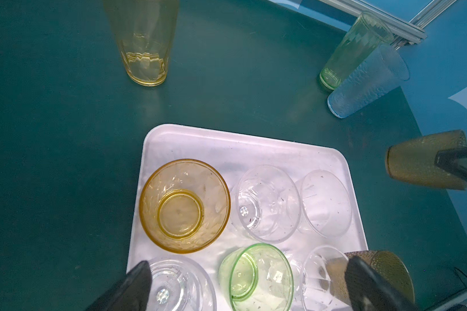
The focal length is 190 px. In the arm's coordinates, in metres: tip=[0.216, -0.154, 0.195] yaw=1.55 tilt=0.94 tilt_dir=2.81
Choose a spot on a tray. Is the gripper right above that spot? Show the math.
Tray: pixel (233, 152)
Spot straight below the gripper: (191, 256)
Gap right in the picture: about 0.050 m
Gap up in the picture: about 0.138 m
Picture right, in the arm's axes = (cos(yaw), sin(yaw)) = (cos(1.55), sin(1.55)) = (0.021, 1.000)
Picture up, in the arm's axes = (-sin(yaw), cos(yaw)) = (-1.000, 0.021)
Move = gap right * picture right + gap up * picture up = 0.050 * (0.021, 1.000) + 0.138 * (-1.000, 0.021) = (-0.137, 0.053) m
New position = tip + move = (0.216, -0.154) + (-0.137, 0.053) = (0.079, -0.101) m
Distance to move = sqrt((-0.137)^2 + 0.053^2) = 0.147 m
Lined up (within 0.02 m)? 0.147 >= 0.02, so no
